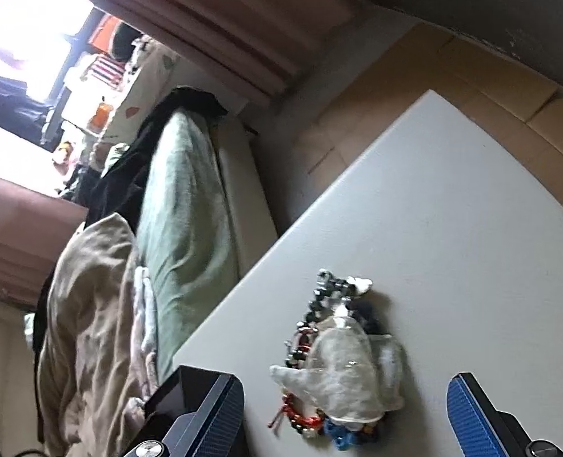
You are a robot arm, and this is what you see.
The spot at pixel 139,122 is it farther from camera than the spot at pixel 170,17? Yes
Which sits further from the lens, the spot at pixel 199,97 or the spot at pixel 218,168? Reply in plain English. I think the spot at pixel 199,97.
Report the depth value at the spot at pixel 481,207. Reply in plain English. The camera is 185 mm from the spot at pixel 481,207.
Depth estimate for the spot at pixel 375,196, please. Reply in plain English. Somewhere near 260 mm.
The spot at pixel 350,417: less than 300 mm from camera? Yes
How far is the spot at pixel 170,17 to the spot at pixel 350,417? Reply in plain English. Approximately 1462 mm.
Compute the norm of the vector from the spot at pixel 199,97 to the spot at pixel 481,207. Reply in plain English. It comes to 1226 mm.
